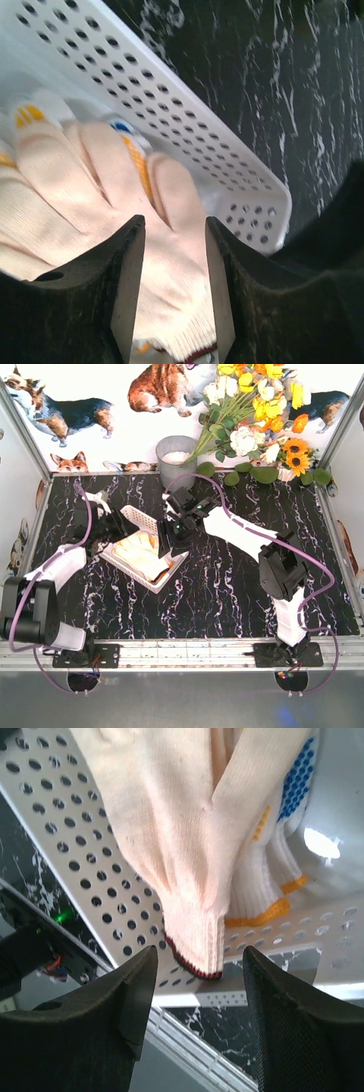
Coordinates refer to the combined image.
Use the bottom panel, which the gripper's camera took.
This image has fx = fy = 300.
Distance from the claw tips to the blue-dotted glove at (296, 781) is estimated at 10.6 cm.
